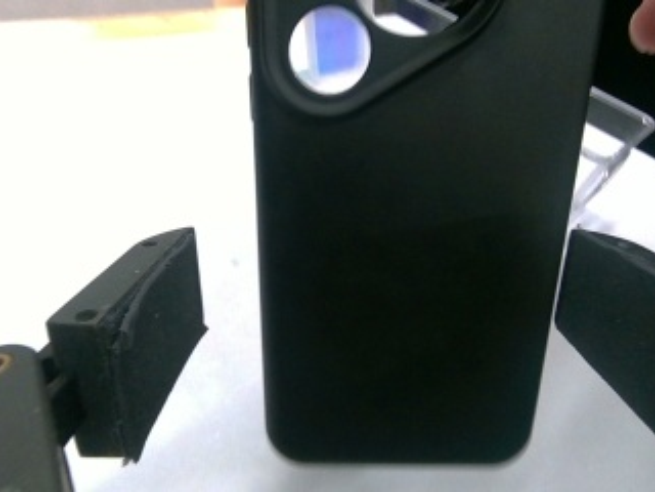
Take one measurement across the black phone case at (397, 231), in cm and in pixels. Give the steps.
Physical span ≈ 6.9 cm
Edge pixels: (258, 231), (563, 231)
Span in the image = 563 − 258 = 305 px
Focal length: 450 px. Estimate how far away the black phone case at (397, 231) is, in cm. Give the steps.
Distance from the camera = focal length × physical span / span in the image = 450 × 6.9 / 305 = 10.2 cm
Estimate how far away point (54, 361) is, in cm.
6.4
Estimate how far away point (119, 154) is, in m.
0.267
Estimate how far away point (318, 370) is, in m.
0.118
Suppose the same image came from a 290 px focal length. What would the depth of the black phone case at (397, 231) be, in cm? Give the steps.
Distance from the camera = focal length × physical span / span in the image = 290 × 6.9 / 305 = 6.6 cm
